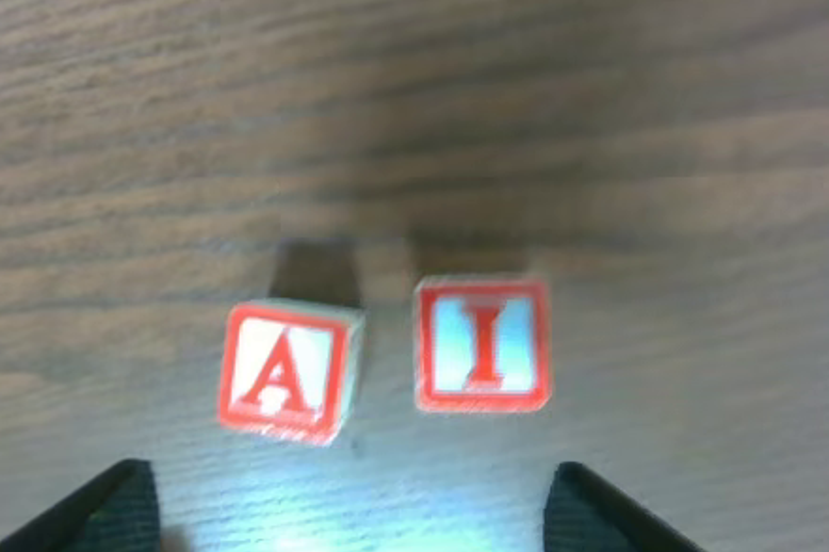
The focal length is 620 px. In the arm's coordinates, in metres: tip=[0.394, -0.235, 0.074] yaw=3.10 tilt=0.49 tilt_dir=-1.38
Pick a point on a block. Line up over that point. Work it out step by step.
Block: at (481, 315)
Where the gripper would land: (374, 398)
Offset right in the picture ~ 0.027 m
Offset up in the picture ~ 0.026 m
Picture right, in the arm's axes = (cos(yaw), sin(yaw)) = (cos(3.10), sin(3.10)) = (-0.999, 0.042)
Picture up, in the arm's axes = (-sin(yaw), cos(yaw)) = (-0.042, -0.999)
Move = offset right * picture right + offset up * picture up = 0.027 * (-0.999, 0.042) + 0.026 * (-0.042, -0.999) = (-0.028, -0.025) m
Goal = tip + move = (0.394, -0.235) + (-0.028, -0.025) = (0.366, -0.260) m
Distance to move = sqrt((-0.028)**2 + (-0.025)**2) = 0.038 m
Lined up already (within 0.02 m)? 0.038 >= 0.02, so no
